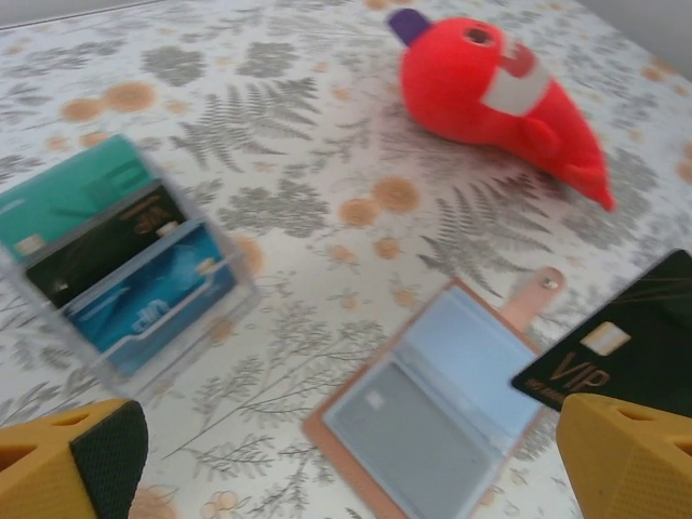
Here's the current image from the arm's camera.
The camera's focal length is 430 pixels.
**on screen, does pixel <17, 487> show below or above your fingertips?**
below

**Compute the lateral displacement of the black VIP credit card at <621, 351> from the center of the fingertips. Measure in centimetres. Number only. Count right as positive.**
7

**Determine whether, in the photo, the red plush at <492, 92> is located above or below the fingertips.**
above

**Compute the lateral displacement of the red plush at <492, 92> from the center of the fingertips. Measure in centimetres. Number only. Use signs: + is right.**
11

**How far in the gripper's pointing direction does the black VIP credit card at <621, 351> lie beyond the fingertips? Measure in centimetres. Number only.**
2

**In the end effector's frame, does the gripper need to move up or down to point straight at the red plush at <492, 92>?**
up

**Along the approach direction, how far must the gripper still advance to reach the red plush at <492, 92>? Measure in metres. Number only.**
0.29

